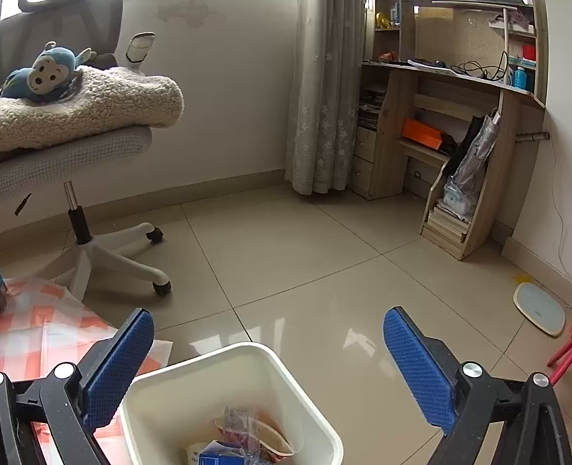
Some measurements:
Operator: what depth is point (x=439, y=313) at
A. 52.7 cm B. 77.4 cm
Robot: B
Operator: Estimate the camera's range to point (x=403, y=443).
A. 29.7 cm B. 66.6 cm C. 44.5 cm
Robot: C
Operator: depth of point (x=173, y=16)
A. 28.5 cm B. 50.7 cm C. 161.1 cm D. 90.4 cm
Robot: D
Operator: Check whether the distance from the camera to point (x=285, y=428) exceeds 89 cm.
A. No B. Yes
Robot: A
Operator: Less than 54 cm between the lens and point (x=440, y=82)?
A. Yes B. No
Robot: B
